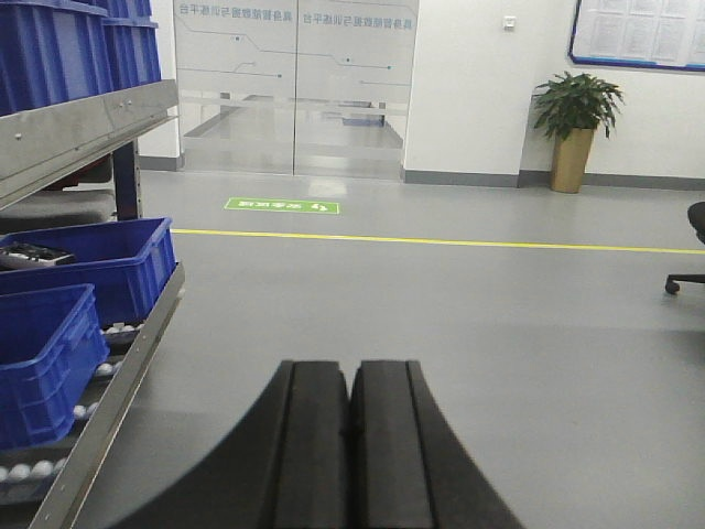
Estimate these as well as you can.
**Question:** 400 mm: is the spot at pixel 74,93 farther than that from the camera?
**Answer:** yes

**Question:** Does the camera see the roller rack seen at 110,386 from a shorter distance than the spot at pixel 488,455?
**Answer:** yes

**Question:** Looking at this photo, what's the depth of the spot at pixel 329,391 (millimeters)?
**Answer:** 106

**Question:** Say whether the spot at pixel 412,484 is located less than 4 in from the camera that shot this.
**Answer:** yes

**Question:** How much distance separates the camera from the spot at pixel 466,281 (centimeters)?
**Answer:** 256.3

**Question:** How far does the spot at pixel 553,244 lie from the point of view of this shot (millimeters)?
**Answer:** 3174

